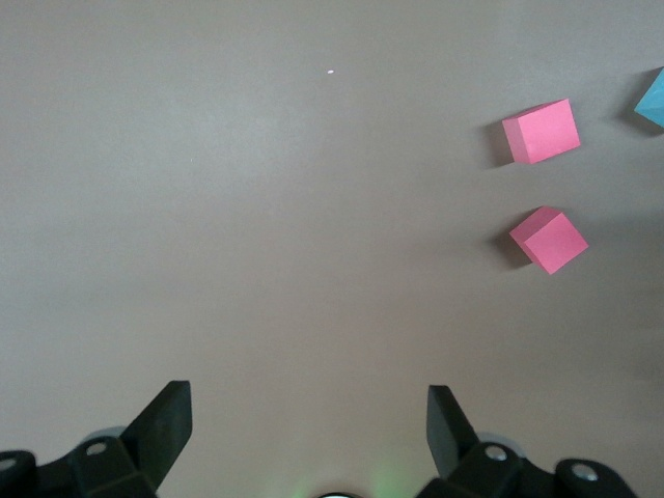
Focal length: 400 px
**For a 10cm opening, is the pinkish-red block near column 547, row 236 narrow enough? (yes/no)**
Yes.

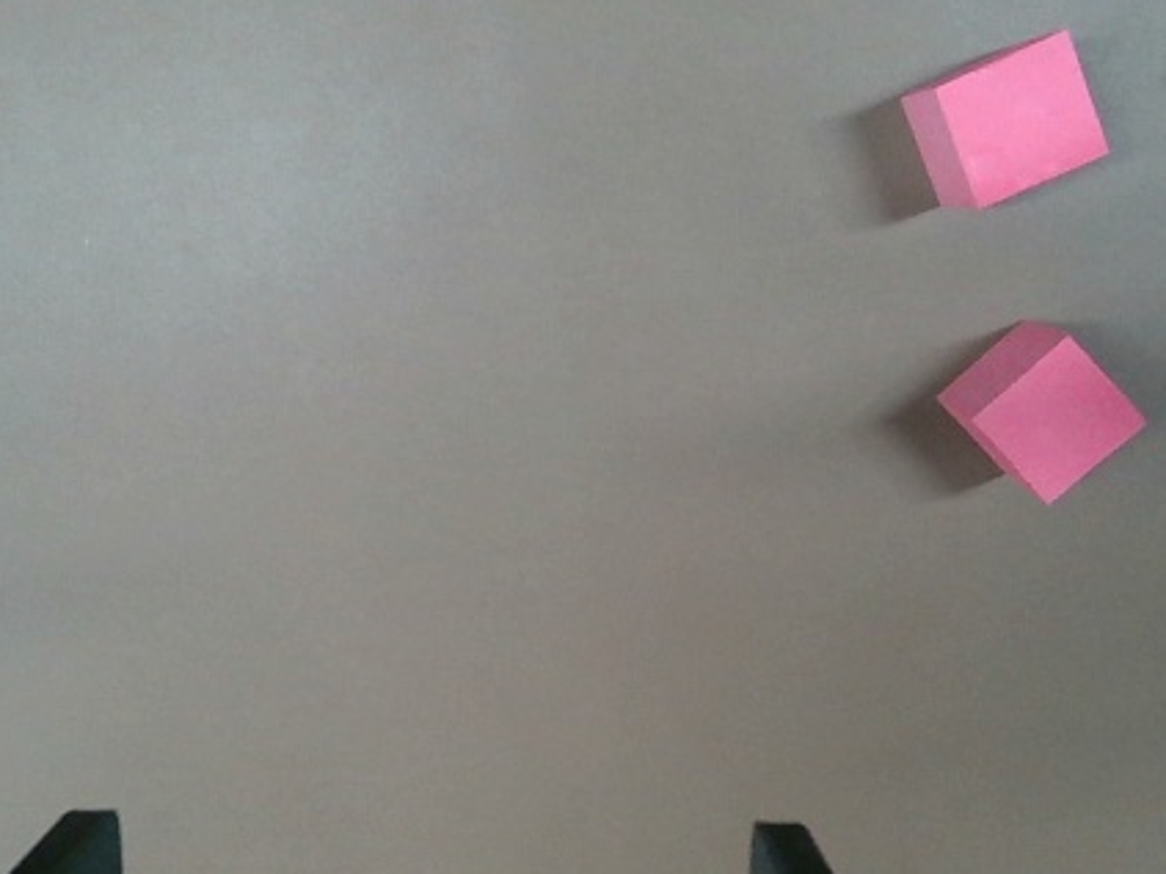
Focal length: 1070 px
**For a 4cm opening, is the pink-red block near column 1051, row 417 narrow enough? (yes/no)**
No.

